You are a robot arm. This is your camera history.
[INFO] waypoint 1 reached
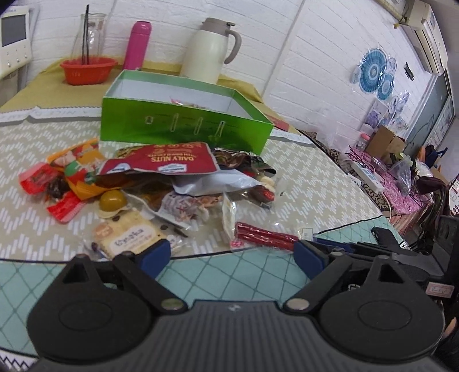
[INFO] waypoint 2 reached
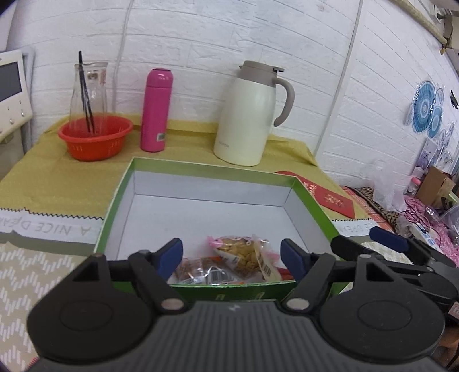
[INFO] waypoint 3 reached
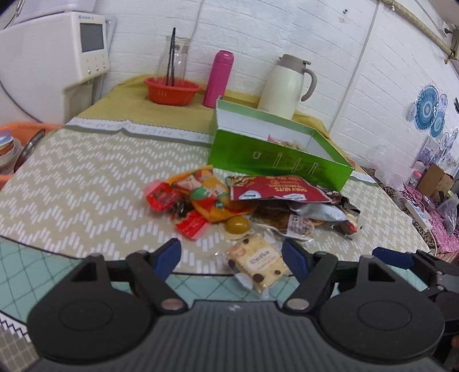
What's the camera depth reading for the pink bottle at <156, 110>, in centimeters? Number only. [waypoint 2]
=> 43.1
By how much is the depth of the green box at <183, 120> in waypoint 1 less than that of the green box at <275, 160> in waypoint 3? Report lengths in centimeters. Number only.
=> 5.8
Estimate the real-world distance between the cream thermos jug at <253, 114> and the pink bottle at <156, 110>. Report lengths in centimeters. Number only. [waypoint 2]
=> 21.9
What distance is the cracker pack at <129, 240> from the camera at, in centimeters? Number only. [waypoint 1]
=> 15.6
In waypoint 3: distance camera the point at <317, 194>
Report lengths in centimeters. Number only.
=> 27.9
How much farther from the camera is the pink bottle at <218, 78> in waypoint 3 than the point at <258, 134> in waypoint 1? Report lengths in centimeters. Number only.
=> 25.5
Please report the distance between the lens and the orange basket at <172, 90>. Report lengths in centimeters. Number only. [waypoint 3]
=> 51.8
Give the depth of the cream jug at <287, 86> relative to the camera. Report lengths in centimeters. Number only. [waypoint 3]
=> 62.5
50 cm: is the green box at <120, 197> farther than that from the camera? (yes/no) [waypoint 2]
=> No
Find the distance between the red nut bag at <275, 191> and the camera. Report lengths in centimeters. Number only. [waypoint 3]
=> 27.8
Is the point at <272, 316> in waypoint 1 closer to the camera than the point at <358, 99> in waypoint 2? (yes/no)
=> Yes
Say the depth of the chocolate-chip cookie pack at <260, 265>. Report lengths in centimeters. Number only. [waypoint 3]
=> 20.1
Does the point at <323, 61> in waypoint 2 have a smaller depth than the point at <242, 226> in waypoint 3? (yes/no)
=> No
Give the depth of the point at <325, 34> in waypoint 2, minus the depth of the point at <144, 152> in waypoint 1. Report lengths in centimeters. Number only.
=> 25.3
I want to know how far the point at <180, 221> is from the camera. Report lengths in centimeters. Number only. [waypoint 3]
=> 22.9
